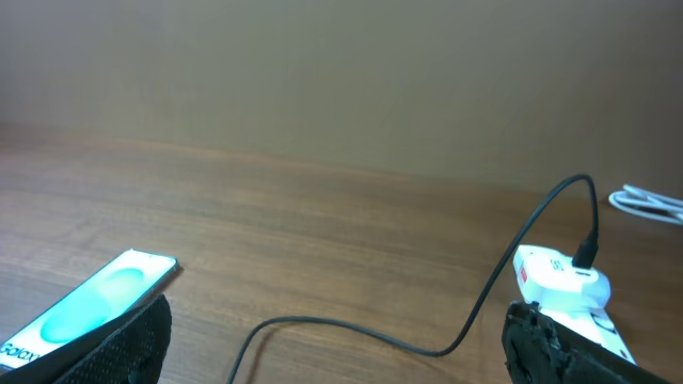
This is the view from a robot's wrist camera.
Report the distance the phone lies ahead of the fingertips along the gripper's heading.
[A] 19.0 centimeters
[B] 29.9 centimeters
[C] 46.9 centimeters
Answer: A
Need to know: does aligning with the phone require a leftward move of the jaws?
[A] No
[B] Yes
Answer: B
